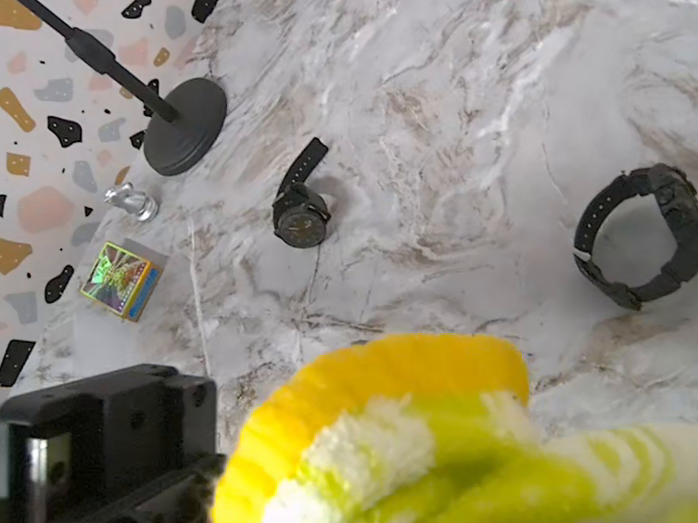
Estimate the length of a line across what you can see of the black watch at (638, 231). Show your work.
Actual size ~ 7.7 cm
Edge pixels: (603, 188), (682, 283)
Size in the image = sqrt((682 - 603)**2 + (283 - 188)**2) = 124 px
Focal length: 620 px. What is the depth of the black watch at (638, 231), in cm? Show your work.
Depth = focal length * actual size / size in the image = 620 * 7.7 / 124 = 38.5 cm
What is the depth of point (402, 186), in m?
0.522
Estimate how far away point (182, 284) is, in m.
0.617
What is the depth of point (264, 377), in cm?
51.7
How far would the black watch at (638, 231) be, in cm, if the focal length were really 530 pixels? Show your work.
Depth = focal length * actual size / size in the image = 530 * 7.7 / 124 = 32.9 cm
